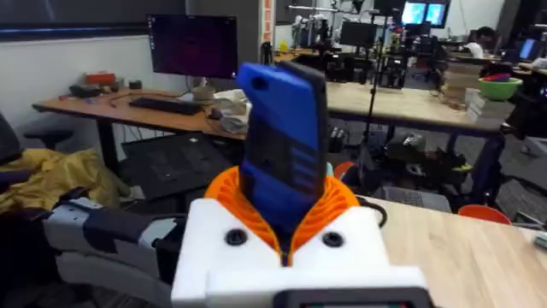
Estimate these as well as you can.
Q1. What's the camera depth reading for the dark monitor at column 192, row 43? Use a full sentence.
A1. The camera sees the dark monitor at column 192, row 43 at a depth of 1.74 m.

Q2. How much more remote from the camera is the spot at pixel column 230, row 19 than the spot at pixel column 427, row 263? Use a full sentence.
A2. The spot at pixel column 230, row 19 is more remote from the camera than the spot at pixel column 427, row 263 by 0.98 m.

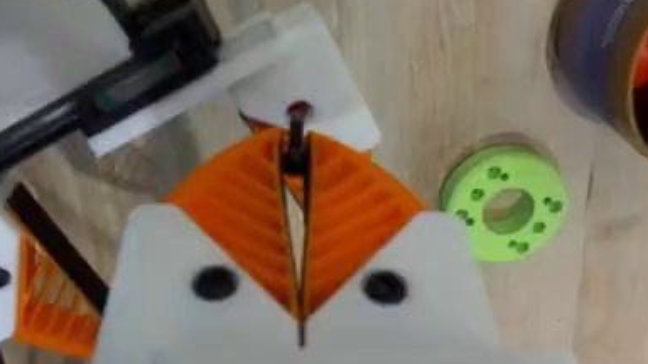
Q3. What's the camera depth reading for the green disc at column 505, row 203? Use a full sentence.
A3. The camera sees the green disc at column 505, row 203 at a depth of 0.47 m.

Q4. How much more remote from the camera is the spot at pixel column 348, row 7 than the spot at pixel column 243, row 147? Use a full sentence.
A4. The spot at pixel column 348, row 7 is more remote from the camera than the spot at pixel column 243, row 147 by 0.20 m.

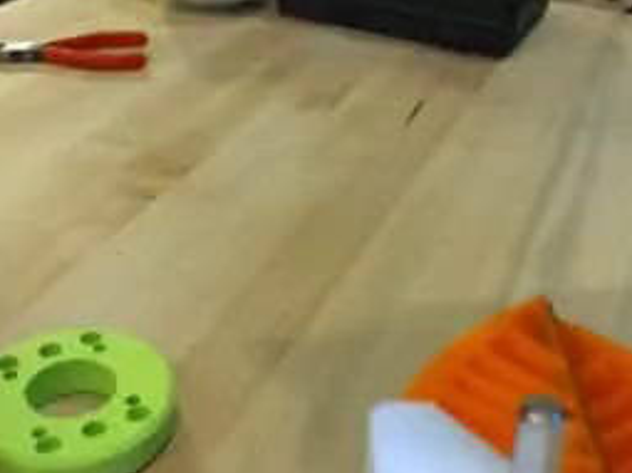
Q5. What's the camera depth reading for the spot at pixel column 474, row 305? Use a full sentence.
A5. The camera sees the spot at pixel column 474, row 305 at a depth of 0.48 m.

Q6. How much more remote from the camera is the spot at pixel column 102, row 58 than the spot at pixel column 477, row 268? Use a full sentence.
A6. The spot at pixel column 102, row 58 is more remote from the camera than the spot at pixel column 477, row 268 by 0.23 m.

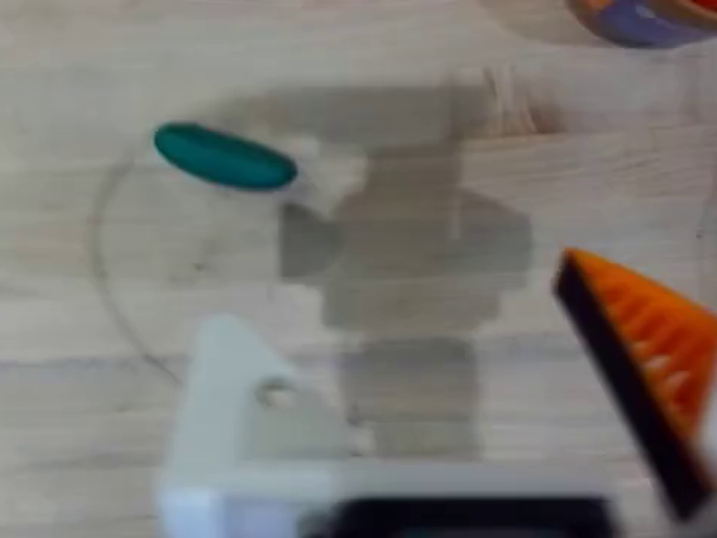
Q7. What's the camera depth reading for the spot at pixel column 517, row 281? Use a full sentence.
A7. The camera sees the spot at pixel column 517, row 281 at a depth of 0.39 m.

